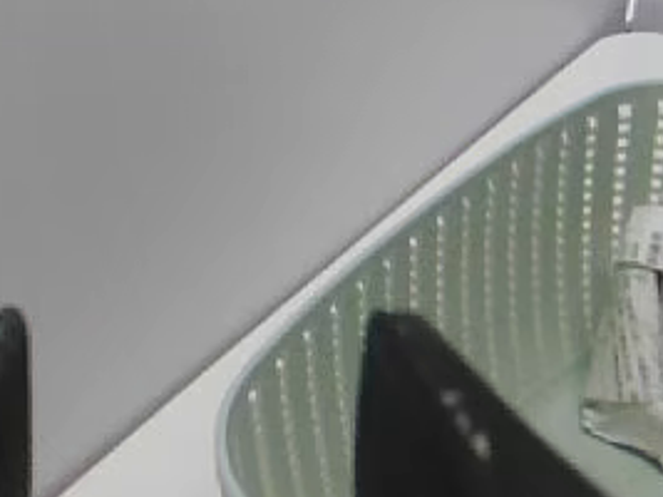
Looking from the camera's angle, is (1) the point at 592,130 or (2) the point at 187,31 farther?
(1) the point at 592,130

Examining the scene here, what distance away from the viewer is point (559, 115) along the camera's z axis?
361mm

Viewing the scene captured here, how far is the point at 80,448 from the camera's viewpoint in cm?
37.3

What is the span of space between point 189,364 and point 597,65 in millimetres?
262

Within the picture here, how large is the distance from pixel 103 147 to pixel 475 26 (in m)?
0.201

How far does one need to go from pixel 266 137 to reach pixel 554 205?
8.9 cm

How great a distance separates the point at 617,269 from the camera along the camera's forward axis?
1.197ft

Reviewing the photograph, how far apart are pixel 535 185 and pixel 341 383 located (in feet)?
0.295

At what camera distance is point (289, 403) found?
296mm

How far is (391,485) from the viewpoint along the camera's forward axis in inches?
4.24

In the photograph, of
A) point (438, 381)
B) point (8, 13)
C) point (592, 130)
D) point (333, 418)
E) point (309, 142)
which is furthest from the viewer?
point (309, 142)

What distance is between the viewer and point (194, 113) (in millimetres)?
353

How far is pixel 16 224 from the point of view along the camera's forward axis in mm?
309

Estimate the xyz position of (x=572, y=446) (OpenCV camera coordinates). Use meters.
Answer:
(0.069, 0.056, 0.385)

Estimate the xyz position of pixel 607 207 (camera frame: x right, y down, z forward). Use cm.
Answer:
(8.2, -1.3, 38.7)

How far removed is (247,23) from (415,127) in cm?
12.9

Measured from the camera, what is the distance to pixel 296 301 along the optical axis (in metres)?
0.442

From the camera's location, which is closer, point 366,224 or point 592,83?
point 366,224

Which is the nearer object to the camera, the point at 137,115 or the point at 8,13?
the point at 8,13

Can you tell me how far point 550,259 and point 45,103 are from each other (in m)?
0.163

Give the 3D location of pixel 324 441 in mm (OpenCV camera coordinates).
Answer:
(-2, 47, 314)

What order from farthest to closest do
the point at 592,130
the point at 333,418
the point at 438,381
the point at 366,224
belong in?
the point at 366,224 > the point at 592,130 > the point at 333,418 > the point at 438,381

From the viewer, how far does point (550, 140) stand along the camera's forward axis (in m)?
0.361
